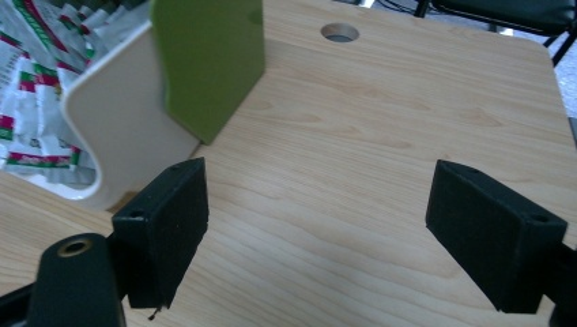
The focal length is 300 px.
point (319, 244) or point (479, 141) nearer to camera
Point (319, 244)
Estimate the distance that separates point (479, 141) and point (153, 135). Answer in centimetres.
Approx. 27.4 cm
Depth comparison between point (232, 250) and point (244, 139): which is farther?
Point (244, 139)
